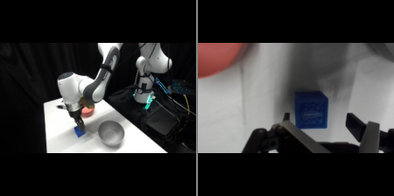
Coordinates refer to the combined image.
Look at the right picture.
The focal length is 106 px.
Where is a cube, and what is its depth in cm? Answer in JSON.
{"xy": [311, 109], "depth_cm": 18.0}
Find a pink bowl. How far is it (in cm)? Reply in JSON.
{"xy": [215, 59], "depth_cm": 19.6}
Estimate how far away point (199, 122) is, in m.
0.241
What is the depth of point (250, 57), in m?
0.202
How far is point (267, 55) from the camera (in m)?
0.201
